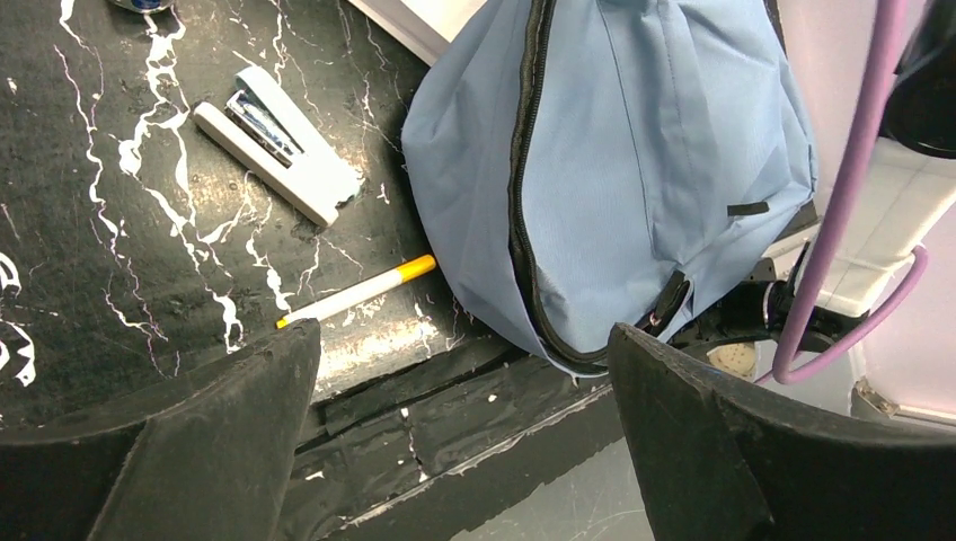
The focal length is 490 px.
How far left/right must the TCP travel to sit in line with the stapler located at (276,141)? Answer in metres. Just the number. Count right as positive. -0.120
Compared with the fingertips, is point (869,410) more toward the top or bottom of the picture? bottom
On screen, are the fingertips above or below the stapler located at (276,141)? below
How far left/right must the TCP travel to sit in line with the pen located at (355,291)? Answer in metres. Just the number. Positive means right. -0.079
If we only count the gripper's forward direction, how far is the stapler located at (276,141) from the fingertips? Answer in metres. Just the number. 0.181
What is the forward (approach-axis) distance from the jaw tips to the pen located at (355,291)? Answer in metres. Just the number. 0.133
